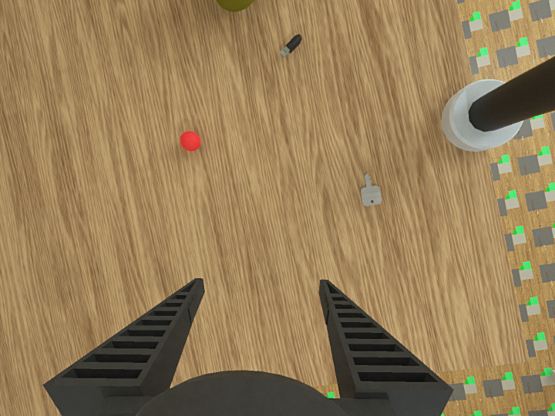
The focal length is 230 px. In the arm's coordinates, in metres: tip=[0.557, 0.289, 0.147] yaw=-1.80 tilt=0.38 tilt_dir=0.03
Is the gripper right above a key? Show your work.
Key: at (370, 193)
Spot straight below the gripper: (284, 237)
Error right in the picture ≈ 0.123 m
Error up in the picture ≈ 0.068 m
Picture right, in the arm's axes = (cos(yaw), sin(yaw)) = (cos(-1.80), sin(-1.80)) = (-0.227, -0.974)
Picture up, in the arm's axes = (-sin(yaw), cos(yaw)) = (0.974, -0.227)
Move = error right · picture right + error up · picture up = 0.123 · (-0.227, -0.974) + 0.068 · (0.974, -0.227) = (0.038, -0.135) m
Target = tip + move = (0.557, 0.289) + (0.038, -0.135) = (0.595, 0.154) m
Length of the move = √(0.038² + (-0.135)²) = 0.140 m
Lined up (within 0.02 m)? 0.140 ≥ 0.02, so no
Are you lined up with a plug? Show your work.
Plug: at (291, 45)
Spot straight below the gripper: (284, 237)
Error right in the picture ≈ 0.007 m
Error up in the picture ≈ 0.277 m
Picture right, in the arm's axes = (cos(yaw), sin(yaw)) = (cos(-1.80), sin(-1.80)) = (-0.227, -0.974)
Picture up, in the arm's axes = (-sin(yaw), cos(yaw)) = (0.974, -0.227)
Move = error right · picture right + error up · picture up = 0.007 · (-0.227, -0.974) + 0.277 · (0.974, -0.227) = (0.268, -0.070) m
Target = tip + move = (0.557, 0.289) + (0.268, -0.070) = (0.825, 0.219) m
Length of the move = √(0.268² + (-0.070)²) = 0.277 m
Lined up (within 0.02 m)? 0.277 ≥ 0.02, so no
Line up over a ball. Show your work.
Ball: at (190, 141)
Spot straight below the gripper: (284, 237)
Error right in the picture ≈ -0.138 m
Error up in the picture ≈ 0.140 m
Picture right, in the arm's axes = (cos(yaw), sin(yaw)) = (cos(-1.80), sin(-1.80)) = (-0.227, -0.974)
Picture up, in the arm's axes = (-sin(yaw), cos(yaw)) = (0.974, -0.227)
Move = error right · picture right + error up · picture up = -0.138 · (-0.227, -0.974) + 0.140 · (0.974, -0.227) = (0.168, 0.103) m
Target = tip + move = (0.557, 0.289) + (0.168, 0.103) = (0.725, 0.392) m
Length of the move = √(0.168² + 0.103²) = 0.197 m
Lined up to begin with (within 0.02 m)? 0.197 ≥ 0.02, so no
